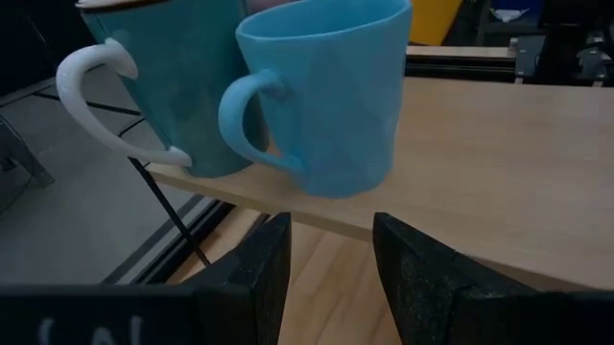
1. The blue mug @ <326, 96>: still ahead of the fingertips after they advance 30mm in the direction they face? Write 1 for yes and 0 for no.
1
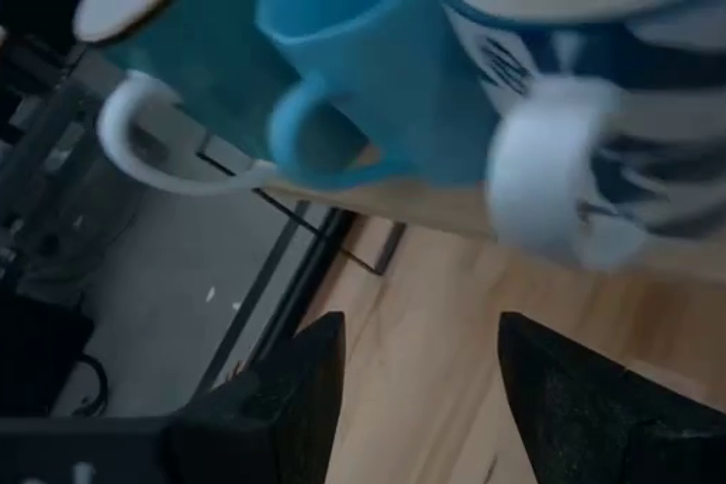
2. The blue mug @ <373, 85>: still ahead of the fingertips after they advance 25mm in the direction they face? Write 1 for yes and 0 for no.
1
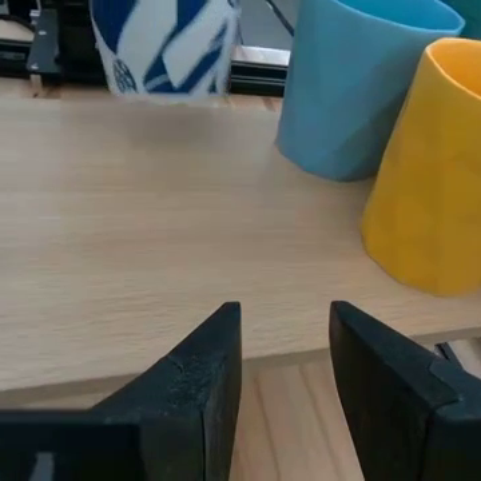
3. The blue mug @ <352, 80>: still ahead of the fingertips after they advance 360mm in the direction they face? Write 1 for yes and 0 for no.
0
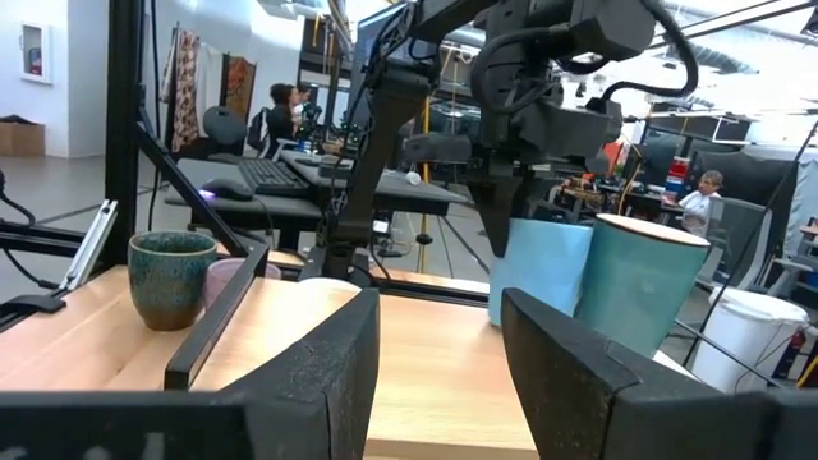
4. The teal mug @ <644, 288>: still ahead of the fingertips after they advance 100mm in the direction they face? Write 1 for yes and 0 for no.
1
